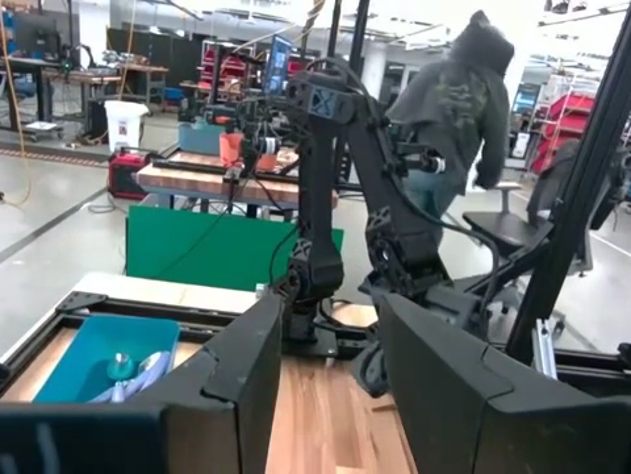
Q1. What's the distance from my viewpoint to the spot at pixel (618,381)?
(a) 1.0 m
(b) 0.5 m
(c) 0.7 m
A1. (c)

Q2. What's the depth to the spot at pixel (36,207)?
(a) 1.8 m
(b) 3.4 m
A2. (b)

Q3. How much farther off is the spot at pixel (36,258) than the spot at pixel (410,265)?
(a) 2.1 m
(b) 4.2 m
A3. (a)

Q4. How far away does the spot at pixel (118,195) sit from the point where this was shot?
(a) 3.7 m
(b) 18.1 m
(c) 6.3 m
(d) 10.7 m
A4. (a)

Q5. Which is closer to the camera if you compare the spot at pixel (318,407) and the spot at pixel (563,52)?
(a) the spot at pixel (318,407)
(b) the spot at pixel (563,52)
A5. (a)

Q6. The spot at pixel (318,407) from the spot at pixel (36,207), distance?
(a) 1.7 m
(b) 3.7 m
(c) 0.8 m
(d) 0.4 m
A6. (b)

